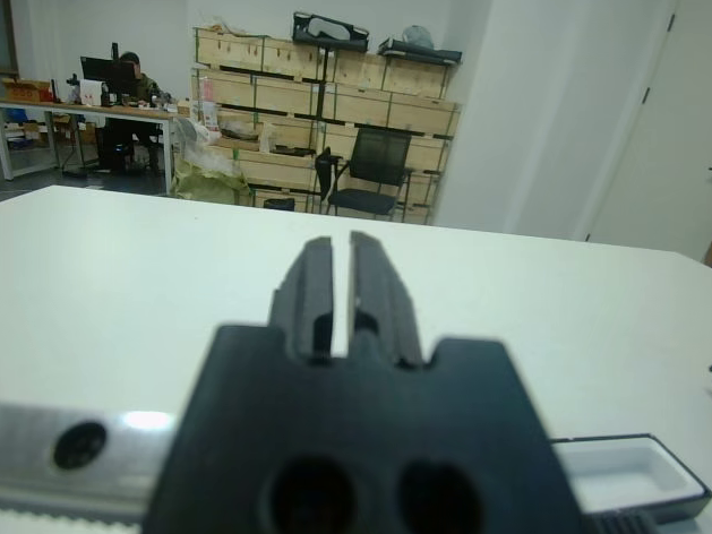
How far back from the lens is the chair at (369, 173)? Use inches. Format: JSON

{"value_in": 96}

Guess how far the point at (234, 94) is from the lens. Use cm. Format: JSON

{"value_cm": 263}

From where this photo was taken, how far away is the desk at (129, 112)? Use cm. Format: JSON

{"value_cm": 251}

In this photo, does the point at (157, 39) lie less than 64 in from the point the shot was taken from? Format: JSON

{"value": false}

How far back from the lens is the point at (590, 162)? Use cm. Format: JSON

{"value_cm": 256}

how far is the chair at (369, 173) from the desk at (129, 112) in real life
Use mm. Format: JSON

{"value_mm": 1938}

